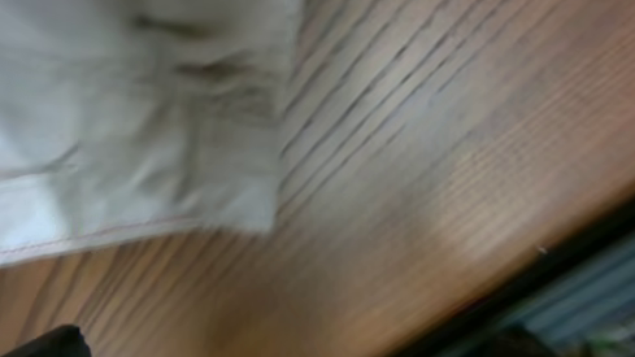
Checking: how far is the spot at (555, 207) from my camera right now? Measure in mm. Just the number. 202
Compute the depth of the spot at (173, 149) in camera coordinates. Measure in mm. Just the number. 149
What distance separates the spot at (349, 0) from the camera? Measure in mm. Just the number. 134
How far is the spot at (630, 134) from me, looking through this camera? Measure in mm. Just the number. 186
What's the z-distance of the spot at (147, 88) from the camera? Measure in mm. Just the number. 136
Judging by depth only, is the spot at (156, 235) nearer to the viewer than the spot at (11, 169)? no
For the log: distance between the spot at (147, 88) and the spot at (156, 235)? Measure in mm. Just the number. 63
